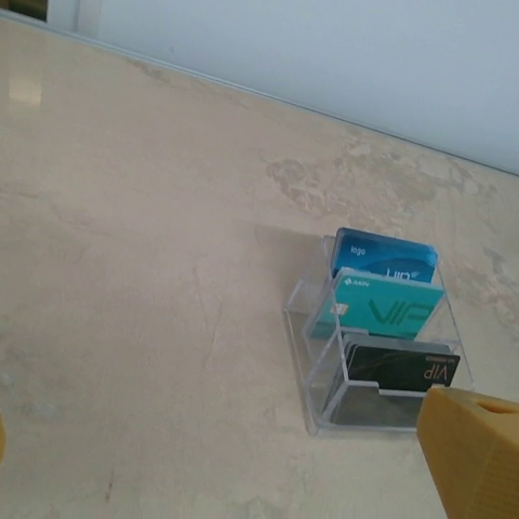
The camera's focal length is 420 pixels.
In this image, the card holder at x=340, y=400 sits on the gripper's right.
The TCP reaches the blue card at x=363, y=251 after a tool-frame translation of 11.0 cm to the right, 5.3 cm down and 19.6 cm forward.
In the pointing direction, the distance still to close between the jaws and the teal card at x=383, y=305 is 17.6 cm.
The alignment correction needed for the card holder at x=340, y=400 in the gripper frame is 8.2 cm to the right and 11.9 cm down.
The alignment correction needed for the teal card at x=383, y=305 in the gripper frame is 12.2 cm to the right and 8.4 cm down.
